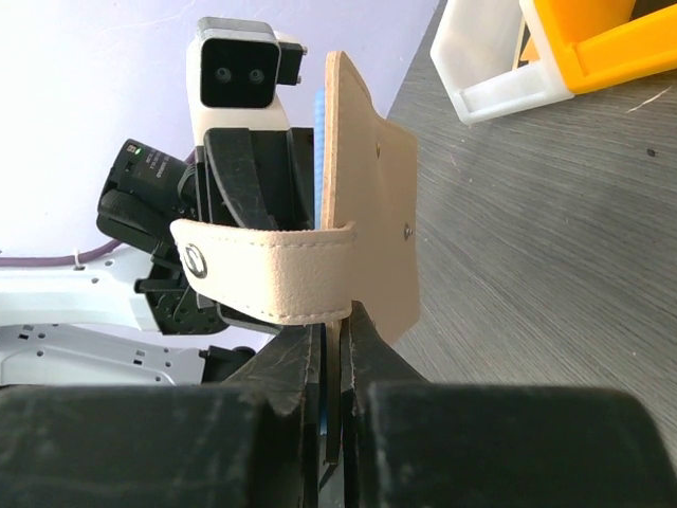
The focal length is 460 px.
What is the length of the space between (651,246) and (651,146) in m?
0.06

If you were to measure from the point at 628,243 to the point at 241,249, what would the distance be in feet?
0.73

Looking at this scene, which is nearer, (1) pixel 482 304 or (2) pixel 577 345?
(2) pixel 577 345

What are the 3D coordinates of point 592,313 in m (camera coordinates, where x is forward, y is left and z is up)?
(0.250, -0.141, -0.033)

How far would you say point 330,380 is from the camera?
10.1cm

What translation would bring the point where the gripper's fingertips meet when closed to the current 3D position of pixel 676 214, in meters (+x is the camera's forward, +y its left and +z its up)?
(0.075, -0.170, 0.037)

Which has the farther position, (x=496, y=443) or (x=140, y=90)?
(x=140, y=90)

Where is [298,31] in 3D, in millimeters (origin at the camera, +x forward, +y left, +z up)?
(656, 57, 320)

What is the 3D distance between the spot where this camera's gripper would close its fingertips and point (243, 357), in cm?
40.1

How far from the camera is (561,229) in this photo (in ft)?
0.95

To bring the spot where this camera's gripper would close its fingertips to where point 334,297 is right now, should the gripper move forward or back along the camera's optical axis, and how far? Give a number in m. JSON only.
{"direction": "back", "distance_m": 0.038}

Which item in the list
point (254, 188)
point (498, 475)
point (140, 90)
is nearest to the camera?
point (498, 475)

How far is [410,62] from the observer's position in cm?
63.6

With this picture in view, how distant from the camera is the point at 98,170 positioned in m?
0.68

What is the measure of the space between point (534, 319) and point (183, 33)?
0.59m

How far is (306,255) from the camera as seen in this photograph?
10.7 cm

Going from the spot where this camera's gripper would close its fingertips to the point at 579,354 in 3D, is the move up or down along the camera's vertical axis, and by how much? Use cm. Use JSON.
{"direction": "down", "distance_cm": 3.8}

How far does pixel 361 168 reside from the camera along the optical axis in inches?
5.24

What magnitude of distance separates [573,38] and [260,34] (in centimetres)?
17.9

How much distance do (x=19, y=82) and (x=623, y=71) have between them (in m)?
0.71

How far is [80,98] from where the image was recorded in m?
0.64

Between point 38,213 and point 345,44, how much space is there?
1.722 feet

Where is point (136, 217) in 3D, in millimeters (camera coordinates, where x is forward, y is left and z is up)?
(302, 133, 24)

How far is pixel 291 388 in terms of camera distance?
75 mm

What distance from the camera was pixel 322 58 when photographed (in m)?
0.67

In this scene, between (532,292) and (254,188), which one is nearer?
(254,188)

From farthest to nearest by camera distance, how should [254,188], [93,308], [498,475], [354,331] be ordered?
[93,308] → [254,188] → [354,331] → [498,475]
